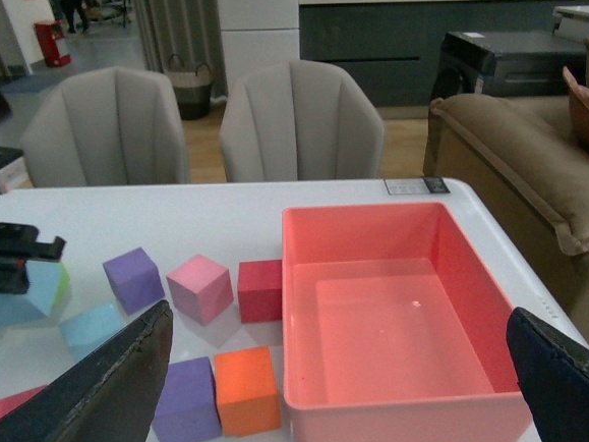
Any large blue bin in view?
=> no
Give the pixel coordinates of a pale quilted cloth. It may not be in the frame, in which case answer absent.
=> absent
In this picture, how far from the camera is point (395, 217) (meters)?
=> about 0.620 m
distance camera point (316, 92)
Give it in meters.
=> about 1.071 m
